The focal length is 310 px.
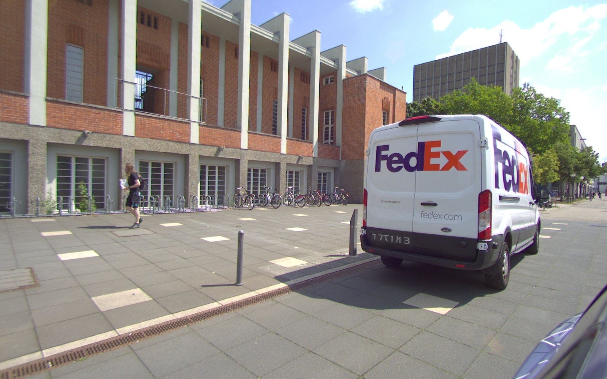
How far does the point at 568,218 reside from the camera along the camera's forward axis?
55.0 feet

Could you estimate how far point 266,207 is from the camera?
55.7 ft

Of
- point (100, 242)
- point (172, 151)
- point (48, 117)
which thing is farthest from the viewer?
point (172, 151)

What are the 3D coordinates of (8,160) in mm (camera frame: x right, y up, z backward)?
(-10547, 883, -11379)

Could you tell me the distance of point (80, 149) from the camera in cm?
1255

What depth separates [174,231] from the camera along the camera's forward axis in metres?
8.97

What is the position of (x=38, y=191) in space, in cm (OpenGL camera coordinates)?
(-940, -20, -1129)

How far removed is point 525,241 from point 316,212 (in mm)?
10212

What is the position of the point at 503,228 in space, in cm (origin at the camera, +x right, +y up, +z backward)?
(295, -60, -454)

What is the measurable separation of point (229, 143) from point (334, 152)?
882 cm

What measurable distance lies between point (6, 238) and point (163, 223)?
3.74 m

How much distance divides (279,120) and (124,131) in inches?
353

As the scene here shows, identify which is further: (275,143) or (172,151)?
(275,143)

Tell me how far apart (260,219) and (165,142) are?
242 inches

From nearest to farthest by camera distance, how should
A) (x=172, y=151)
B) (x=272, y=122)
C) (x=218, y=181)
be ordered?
(x=172, y=151) < (x=218, y=181) < (x=272, y=122)

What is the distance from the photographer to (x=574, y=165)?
128 ft

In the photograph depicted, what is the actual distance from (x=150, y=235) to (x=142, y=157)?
723 centimetres

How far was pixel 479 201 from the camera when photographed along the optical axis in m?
4.20

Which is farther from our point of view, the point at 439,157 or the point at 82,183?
the point at 82,183

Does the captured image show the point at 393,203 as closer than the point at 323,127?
Yes

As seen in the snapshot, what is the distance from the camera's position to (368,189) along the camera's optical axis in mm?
5350

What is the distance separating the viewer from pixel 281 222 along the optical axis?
11.4 metres

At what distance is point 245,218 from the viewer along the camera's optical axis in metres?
12.3
